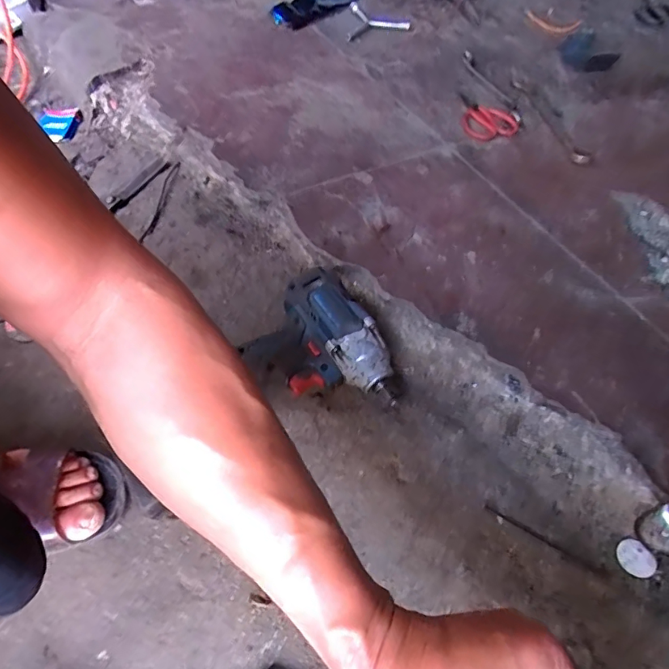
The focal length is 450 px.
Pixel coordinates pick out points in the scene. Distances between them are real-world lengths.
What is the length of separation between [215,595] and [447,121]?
68.8 cm

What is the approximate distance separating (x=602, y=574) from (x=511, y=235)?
1.178ft

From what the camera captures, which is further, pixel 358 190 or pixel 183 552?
pixel 358 190

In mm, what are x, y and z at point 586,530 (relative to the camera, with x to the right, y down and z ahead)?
(206, 160, 368)

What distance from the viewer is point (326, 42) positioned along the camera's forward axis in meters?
0.847

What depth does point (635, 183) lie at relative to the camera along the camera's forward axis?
27.18 inches

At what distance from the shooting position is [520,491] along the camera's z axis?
0.375m

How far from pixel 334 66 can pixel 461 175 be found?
1.198 ft

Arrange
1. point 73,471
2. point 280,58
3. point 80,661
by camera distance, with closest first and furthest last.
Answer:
point 80,661
point 73,471
point 280,58

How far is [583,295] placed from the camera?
0.487 m

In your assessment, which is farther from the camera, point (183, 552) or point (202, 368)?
point (183, 552)

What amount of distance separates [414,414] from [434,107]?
54.2 cm

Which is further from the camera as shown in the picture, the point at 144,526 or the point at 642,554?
the point at 144,526

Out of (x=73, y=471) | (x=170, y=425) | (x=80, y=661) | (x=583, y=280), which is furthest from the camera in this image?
(x=583, y=280)

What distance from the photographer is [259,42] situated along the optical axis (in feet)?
2.777

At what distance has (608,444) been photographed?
392 millimetres

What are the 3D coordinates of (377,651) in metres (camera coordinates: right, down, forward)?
(0.019, 0.137, 0.196)

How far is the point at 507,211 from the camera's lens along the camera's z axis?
563 mm

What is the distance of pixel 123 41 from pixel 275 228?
0.545 m

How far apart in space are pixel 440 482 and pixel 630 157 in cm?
60.3

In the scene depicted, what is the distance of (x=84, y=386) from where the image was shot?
226 millimetres

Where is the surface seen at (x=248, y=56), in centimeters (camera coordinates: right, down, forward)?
(-15.3, -49.5, 80.6)

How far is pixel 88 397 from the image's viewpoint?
0.230m
